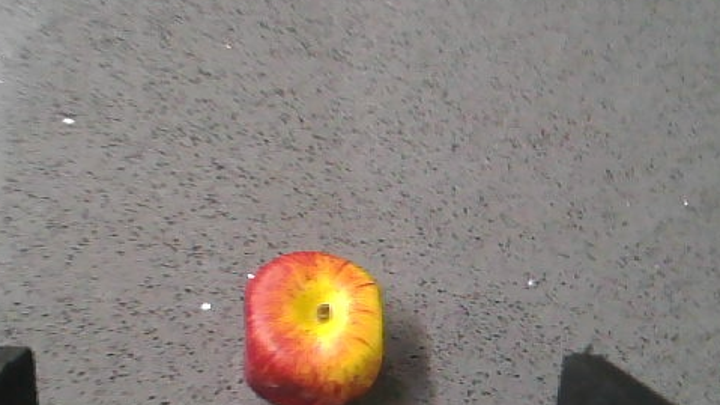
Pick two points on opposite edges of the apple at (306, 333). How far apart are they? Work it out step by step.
Actual size ≈ 5.8 cm
Endpoints: (247, 333), (382, 333)
Apparent size = 382 - 247 = 135 px
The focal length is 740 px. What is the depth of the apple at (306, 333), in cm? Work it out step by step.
Depth = focal length * actual size / apparent size = 740 * 5.8 / 135 = 31.8 cm
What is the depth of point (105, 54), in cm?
45.6
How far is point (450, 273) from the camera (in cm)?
41.0
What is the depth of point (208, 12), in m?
0.485
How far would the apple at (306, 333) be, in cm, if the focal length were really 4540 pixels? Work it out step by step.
Depth = focal length * actual size / apparent size = 4540 * 5.8 / 135 = 195.1 cm
